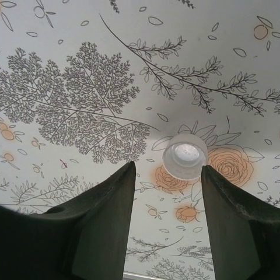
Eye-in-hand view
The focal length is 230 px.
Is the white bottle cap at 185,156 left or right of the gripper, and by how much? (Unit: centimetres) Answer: 1.2cm right
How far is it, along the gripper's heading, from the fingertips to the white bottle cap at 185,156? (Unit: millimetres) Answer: ~15mm
